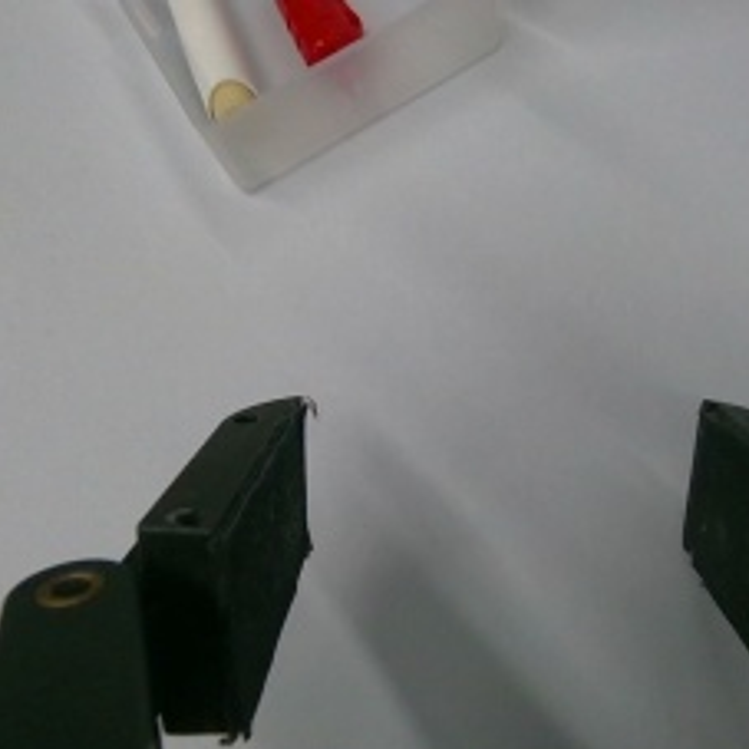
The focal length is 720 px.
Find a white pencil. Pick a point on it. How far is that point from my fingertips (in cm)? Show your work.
Where the fingertips would meet: pixel (484, 437), depth ≈ 11.2 cm
White pencil: pixel (216, 61), depth ≈ 16.5 cm
Ahead = object depth − fingertip depth = 16.5 − 11.2 = 5.3 cm
Right of the fingertips ≈ -5.8 cm
Down from the fingertips ≈ -8.4 cm
Straight-line distance = √(ahead² + right² + down²) = √(5.3² + (-5.8)² + (-8.4)²) = 11.5 cm
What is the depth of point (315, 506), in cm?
12.3
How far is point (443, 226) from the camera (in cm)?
14.4
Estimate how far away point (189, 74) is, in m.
0.18
